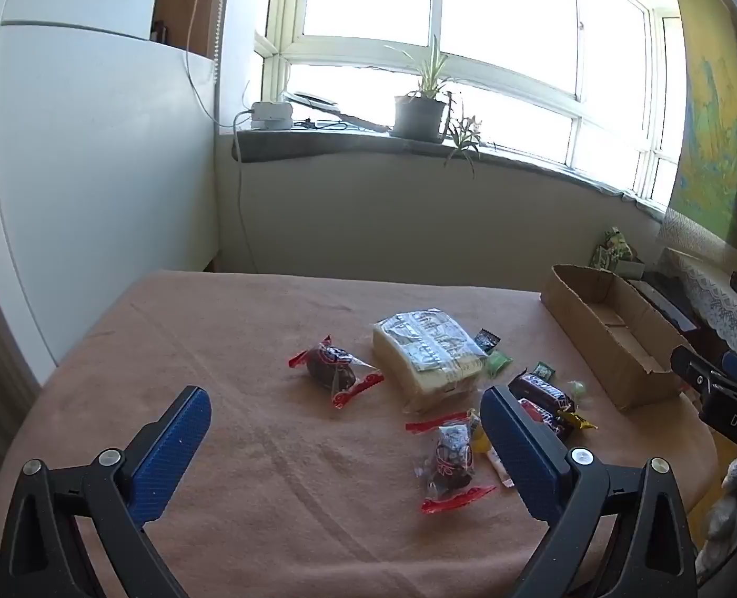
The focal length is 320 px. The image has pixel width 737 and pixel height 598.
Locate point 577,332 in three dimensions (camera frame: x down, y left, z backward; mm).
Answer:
(46, -283, -370)

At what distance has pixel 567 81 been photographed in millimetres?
1250

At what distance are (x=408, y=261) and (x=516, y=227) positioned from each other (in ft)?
1.111

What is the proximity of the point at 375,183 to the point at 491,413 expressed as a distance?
29.22 inches

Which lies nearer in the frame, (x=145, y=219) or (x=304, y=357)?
(x=304, y=357)

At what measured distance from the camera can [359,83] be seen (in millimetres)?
1245

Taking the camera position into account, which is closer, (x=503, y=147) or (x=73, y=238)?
(x=73, y=238)

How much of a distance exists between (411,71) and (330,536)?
160.9cm

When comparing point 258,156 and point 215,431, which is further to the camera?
point 258,156

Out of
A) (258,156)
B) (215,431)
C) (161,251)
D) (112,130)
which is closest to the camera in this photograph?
(215,431)

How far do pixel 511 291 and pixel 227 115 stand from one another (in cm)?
78.0

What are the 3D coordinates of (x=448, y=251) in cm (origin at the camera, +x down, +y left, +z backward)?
(-13.0, -22.3, -87.4)

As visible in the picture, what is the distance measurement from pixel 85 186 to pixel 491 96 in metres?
1.645

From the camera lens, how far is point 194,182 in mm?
607

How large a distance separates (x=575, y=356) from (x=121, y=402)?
1.698ft

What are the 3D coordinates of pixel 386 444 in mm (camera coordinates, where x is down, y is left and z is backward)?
(117, -16, -241)

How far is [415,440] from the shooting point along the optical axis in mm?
247

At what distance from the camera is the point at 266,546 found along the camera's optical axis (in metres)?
0.154

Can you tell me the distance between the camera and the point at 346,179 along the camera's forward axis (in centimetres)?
75.4

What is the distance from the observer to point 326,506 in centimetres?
18.7

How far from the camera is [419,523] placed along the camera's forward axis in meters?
0.182

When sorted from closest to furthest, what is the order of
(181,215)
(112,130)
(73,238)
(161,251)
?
(73,238)
(112,130)
(161,251)
(181,215)

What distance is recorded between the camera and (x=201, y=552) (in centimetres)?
13.8
